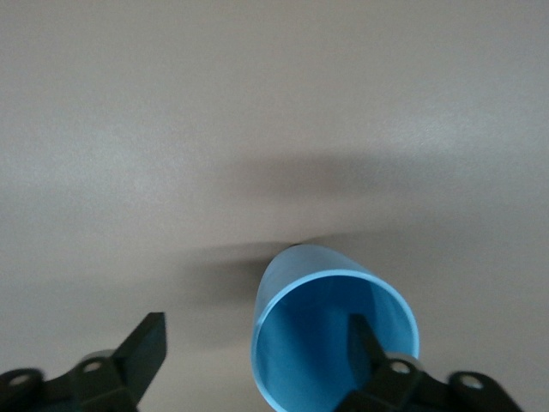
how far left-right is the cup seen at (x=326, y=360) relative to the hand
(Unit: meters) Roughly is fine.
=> 0.04 meters to the right.
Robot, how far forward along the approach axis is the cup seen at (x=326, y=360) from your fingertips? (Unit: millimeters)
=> 19 millimeters or so.
